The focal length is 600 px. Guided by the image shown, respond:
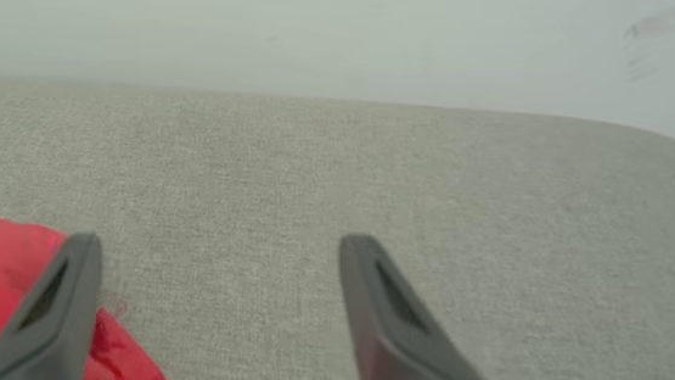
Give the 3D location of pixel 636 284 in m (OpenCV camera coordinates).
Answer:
(0.149, 0.048, 0.334)

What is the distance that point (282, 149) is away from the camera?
0.39 m

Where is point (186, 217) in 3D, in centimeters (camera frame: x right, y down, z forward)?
(-8.0, 1.4, 30.9)

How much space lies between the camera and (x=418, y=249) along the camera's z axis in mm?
324

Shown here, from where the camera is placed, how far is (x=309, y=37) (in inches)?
24.53

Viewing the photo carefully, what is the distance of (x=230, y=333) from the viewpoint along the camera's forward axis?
25.3 centimetres

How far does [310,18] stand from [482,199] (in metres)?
0.32

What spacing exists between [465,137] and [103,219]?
0.852 feet

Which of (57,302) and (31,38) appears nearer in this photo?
(57,302)

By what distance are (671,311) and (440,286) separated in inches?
4.49

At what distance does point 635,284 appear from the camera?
13.16 inches

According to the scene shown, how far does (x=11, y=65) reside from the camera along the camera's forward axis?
60.8 centimetres

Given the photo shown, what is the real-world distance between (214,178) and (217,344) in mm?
123

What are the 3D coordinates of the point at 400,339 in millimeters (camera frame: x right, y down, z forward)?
(8, 21, 85)

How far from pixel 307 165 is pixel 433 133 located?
0.11 m

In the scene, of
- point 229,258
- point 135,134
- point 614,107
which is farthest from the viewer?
point 614,107

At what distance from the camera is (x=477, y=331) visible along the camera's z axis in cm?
28.5

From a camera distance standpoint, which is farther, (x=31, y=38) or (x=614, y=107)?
(x=614, y=107)

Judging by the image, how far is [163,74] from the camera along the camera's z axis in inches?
24.84

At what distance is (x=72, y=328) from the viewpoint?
81 mm

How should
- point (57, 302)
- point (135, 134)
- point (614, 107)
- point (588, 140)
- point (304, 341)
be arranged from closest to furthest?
point (57, 302)
point (304, 341)
point (135, 134)
point (588, 140)
point (614, 107)

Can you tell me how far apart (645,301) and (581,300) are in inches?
1.32

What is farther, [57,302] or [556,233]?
[556,233]
